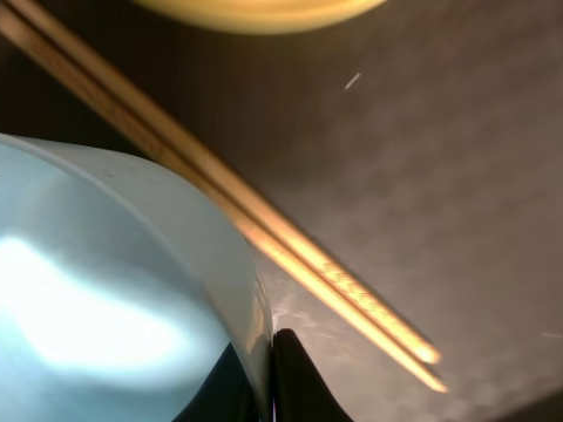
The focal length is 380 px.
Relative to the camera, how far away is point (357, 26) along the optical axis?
152 mm

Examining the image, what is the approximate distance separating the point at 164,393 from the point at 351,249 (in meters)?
0.093

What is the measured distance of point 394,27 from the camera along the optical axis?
15.4cm

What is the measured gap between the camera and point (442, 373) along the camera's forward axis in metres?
0.187

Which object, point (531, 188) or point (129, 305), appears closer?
point (129, 305)

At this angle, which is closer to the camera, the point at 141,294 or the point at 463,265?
the point at 141,294

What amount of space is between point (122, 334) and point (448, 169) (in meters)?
0.146

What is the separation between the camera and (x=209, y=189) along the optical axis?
150 millimetres

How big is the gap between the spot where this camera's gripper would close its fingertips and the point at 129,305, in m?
0.052

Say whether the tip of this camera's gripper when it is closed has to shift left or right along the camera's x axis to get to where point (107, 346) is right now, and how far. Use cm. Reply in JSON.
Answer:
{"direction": "left", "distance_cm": 5.3}

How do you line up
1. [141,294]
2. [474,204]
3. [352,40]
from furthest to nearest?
[474,204]
[352,40]
[141,294]

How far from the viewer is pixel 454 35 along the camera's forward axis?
0.159 meters

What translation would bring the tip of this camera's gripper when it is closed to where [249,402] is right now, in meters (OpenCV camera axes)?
(-0.001, -0.001, -0.031)

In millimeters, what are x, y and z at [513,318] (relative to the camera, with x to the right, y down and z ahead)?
(113, 52, 188)

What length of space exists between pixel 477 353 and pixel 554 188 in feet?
0.283

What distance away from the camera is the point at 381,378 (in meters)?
0.181

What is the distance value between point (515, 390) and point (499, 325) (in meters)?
0.040

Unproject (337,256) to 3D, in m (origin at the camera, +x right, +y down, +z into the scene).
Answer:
(0.024, 0.020, 0.168)

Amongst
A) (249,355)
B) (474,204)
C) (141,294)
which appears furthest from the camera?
(474,204)

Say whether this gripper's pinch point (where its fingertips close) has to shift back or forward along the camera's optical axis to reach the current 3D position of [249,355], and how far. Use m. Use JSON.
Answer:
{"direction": "back", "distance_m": 0.022}

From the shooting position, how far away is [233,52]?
146mm

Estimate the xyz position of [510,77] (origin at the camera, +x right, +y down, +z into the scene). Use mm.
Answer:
(98, -57, 166)

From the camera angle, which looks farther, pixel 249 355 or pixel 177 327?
pixel 177 327

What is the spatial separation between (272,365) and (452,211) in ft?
0.407

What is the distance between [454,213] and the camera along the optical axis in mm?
173

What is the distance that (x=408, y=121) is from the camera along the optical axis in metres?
0.162

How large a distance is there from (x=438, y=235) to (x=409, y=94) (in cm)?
6.3
